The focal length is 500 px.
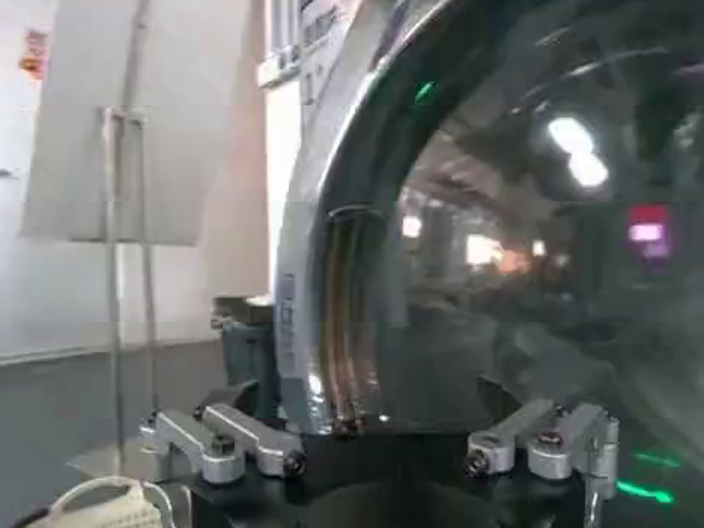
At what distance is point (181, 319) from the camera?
12.486 feet

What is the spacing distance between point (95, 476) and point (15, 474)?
0.260 metres

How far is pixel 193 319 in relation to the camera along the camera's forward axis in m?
3.860

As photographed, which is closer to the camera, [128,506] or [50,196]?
[128,506]

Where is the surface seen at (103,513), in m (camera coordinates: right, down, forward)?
(-0.411, 0.411, 0.805)

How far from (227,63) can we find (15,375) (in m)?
2.419

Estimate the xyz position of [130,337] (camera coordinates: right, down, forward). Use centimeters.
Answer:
(-155.5, 51.5, 345.8)

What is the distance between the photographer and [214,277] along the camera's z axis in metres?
3.961

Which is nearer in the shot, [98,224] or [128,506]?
[128,506]

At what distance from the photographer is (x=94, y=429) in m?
1.900

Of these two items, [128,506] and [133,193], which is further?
[133,193]

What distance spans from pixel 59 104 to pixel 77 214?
12.17 inches

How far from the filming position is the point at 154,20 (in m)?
1.437

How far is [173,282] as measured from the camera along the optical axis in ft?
12.427

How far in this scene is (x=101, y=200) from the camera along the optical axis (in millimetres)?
1496

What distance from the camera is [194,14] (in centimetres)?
151.1

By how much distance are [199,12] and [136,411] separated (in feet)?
5.244

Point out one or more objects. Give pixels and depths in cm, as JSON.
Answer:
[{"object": "stand", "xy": [116, 122], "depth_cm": 145.7}]
